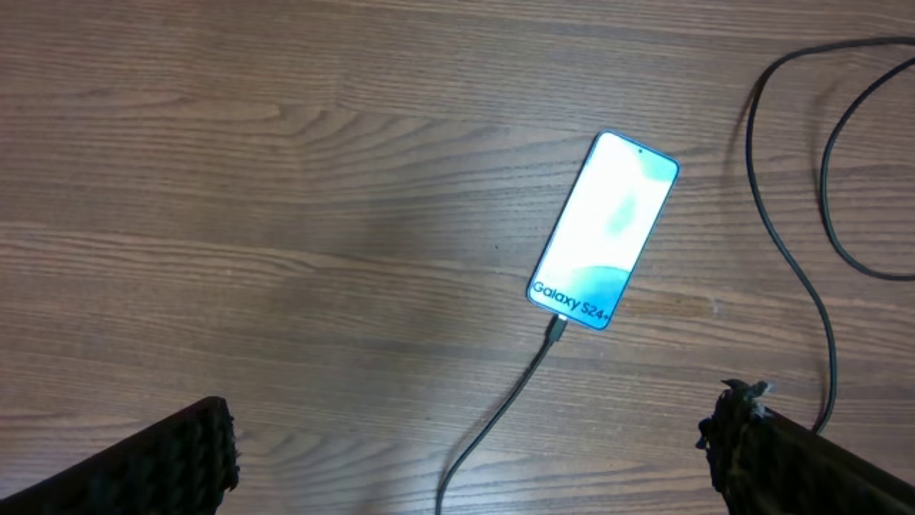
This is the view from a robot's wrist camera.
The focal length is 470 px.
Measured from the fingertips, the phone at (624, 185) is 34.0cm away.
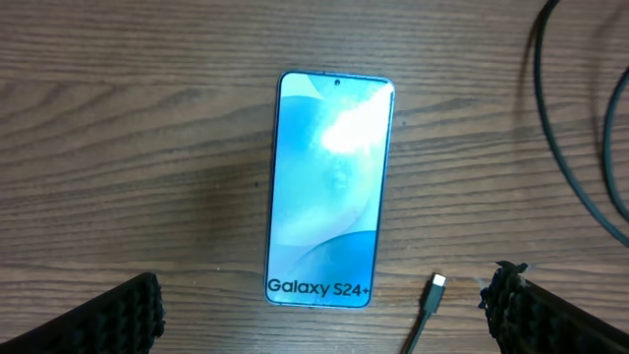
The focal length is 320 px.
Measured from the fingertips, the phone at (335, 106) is 13.7cm away.
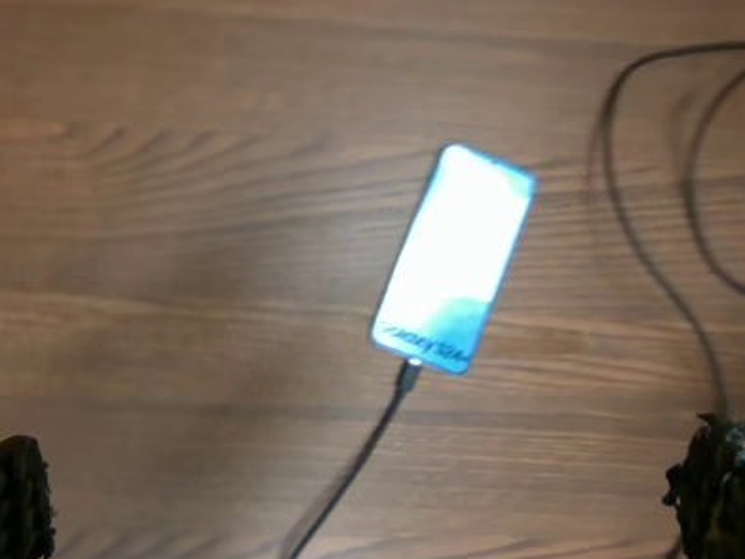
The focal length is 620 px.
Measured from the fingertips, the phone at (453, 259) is 36.3cm away.
